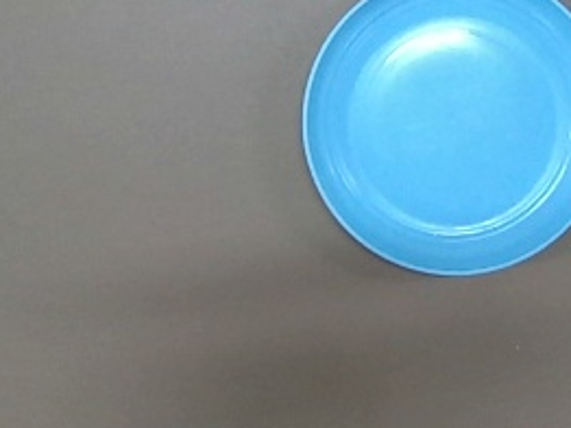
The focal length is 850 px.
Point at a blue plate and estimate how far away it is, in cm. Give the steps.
Pixel: (458, 121)
Endpoints: (347, 232), (567, 11)
Size in the image = √((567 - 347)² + (232 - 11)²) = 312 px
Physical size ≈ 19.8 cm
Depth = focal length × physical size / size in the image = 850 × 19.8 / 312 = 53.9 cm
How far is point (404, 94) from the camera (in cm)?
55.4
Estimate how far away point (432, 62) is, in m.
0.552
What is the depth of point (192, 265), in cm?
57.2
